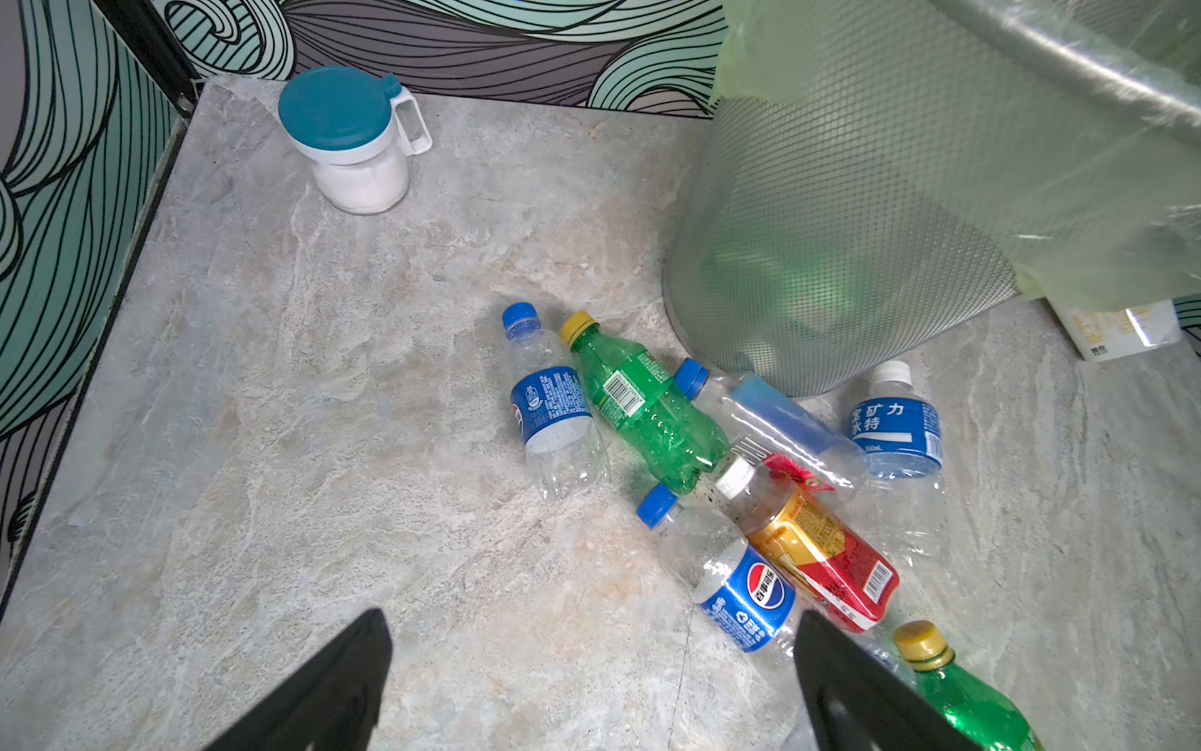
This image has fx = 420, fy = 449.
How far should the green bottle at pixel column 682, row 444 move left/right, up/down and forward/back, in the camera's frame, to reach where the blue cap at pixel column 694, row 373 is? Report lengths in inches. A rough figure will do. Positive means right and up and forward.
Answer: [1, 2, 1]
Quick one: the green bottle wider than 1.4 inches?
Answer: yep
